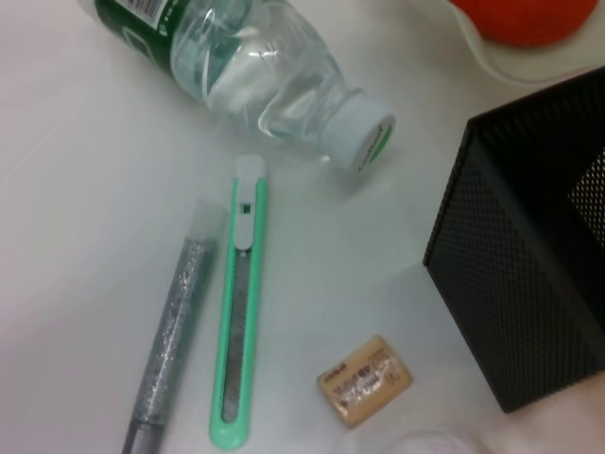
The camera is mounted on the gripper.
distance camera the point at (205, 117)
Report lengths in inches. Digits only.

11.5

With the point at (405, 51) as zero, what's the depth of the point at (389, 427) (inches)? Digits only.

-3.0

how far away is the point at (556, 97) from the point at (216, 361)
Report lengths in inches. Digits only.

6.3

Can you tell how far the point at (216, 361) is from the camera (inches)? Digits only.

9.3

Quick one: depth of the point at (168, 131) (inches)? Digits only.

11.4

